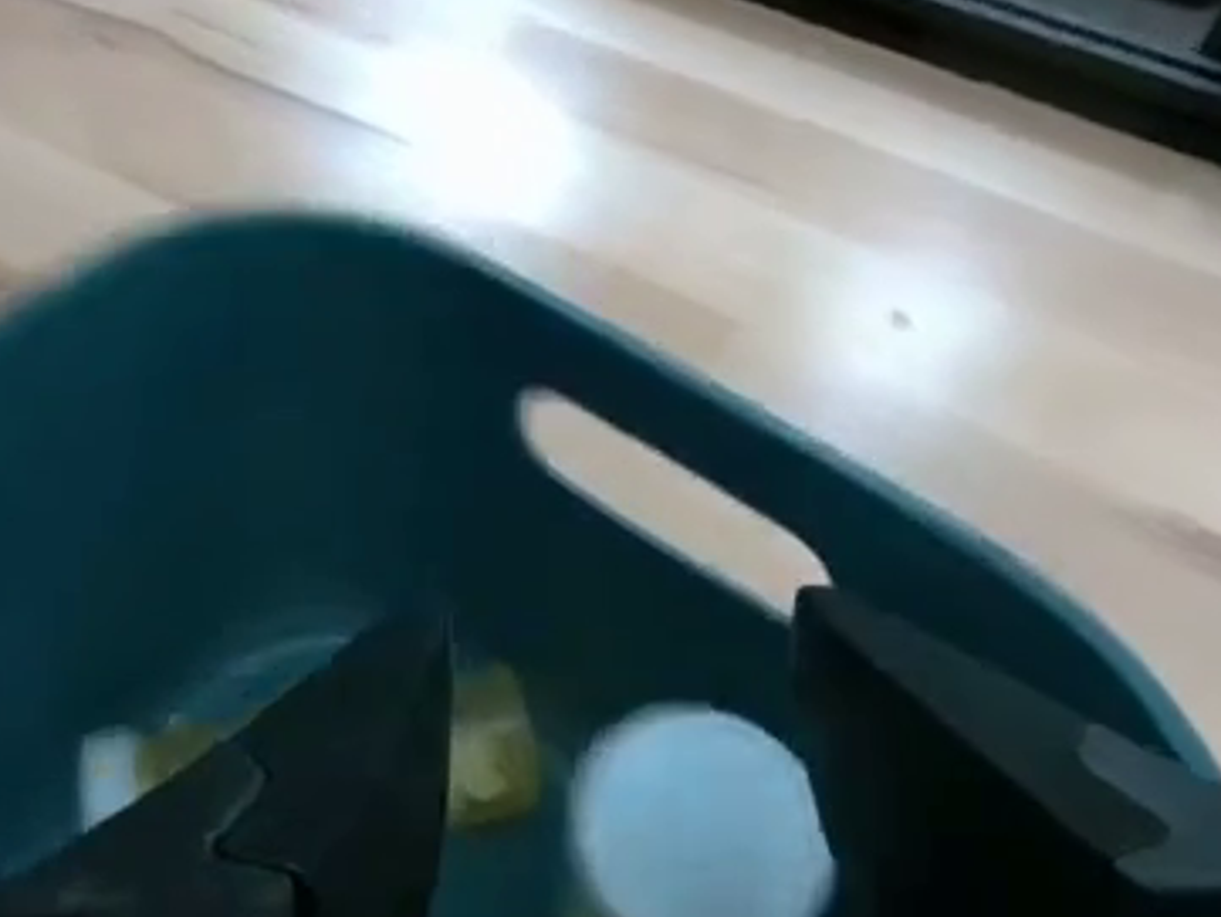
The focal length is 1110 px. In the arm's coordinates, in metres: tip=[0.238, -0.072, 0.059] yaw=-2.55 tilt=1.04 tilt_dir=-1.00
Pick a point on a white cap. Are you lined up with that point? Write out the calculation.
White cap: at (691, 851)
Going straight down, the gripper lands at: (629, 735)
Offset right in the image: about 0.005 m
Offset up in the image: about -0.013 m
Image right, in the arm's axes = (cos(yaw), sin(yaw)) = (cos(-2.55), sin(-2.55)) = (-0.830, -0.558)
Image up, in the arm's axes = (-sin(yaw), cos(yaw)) = (0.558, -0.830)
Move = offset right * image right + offset up * image up = 0.005 * (-0.830, -0.558) + (-0.013) * (0.558, -0.830) = (-0.011, 0.008) m
New position = tip + move = (0.238, -0.072) + (-0.011, 0.008) = (0.227, -0.064) m
Distance to move = sqrt((-0.011)^2 + 0.008^2) = 0.014 m
Lined up (within 0.02 m)? 0.014 < 0.02, so yes
